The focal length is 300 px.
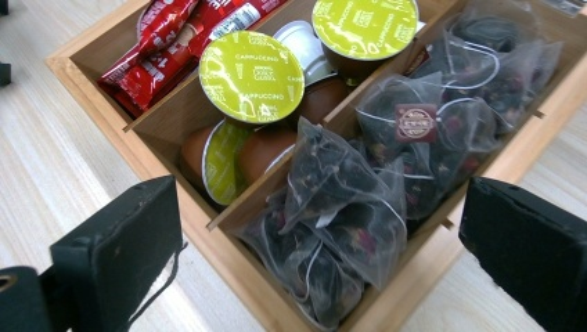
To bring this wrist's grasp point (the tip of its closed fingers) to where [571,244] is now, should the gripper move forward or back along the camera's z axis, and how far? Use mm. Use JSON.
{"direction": "back", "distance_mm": 54}

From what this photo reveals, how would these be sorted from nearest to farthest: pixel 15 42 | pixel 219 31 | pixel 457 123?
1. pixel 457 123
2. pixel 219 31
3. pixel 15 42

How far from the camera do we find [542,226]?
0.209 ft

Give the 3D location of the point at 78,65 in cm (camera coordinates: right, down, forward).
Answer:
(-12.7, -5.9, 17.6)

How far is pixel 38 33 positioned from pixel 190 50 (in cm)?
22.1

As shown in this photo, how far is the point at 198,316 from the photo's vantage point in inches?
7.29

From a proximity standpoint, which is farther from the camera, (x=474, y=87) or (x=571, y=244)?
(x=474, y=87)

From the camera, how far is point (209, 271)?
19.4 centimetres

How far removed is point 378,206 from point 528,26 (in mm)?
141

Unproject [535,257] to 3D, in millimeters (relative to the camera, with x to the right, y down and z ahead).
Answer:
(54, 21, 66)

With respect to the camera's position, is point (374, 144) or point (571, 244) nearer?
point (571, 244)

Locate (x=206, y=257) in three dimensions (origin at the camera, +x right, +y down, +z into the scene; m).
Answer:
(-0.036, 0.038, 0.125)

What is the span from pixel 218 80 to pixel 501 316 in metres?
0.203

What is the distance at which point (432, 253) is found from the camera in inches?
4.64

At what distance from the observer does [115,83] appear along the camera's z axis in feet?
0.636

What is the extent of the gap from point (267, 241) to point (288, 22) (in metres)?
0.131

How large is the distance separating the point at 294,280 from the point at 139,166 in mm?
92

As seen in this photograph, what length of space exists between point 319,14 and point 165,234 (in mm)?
135

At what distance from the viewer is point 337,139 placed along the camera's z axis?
0.457 feet

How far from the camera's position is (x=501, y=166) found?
0.129 metres

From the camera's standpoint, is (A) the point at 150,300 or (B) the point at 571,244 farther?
(A) the point at 150,300

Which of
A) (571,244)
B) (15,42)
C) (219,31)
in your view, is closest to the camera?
(571,244)

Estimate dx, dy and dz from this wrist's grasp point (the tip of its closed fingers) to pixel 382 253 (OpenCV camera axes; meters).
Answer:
(0.030, 0.031, 0.016)

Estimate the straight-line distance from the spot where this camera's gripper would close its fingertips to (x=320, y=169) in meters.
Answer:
0.024

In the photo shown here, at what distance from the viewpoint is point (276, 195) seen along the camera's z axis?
0.155 metres

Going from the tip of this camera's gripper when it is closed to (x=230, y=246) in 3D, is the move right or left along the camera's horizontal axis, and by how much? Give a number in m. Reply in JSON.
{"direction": "left", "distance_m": 0.035}

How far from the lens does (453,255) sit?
11.7cm
